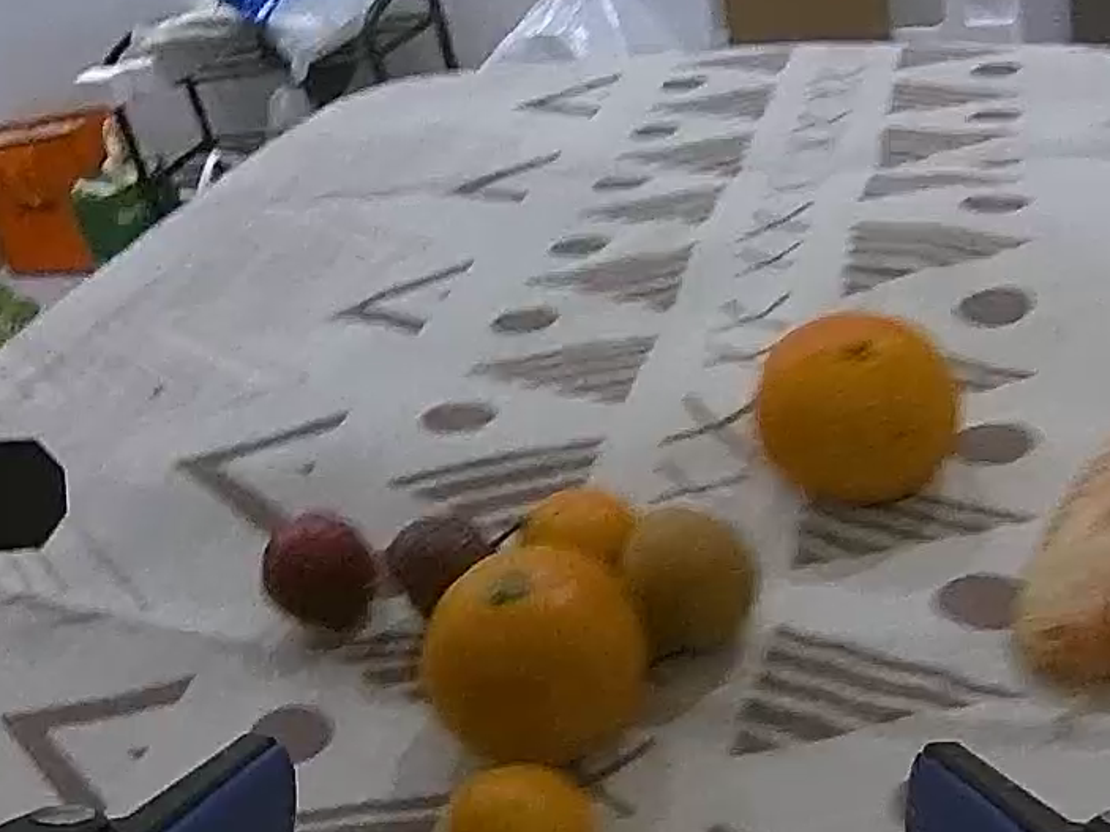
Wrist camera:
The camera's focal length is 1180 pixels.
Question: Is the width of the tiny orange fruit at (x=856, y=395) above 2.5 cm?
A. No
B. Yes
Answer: B

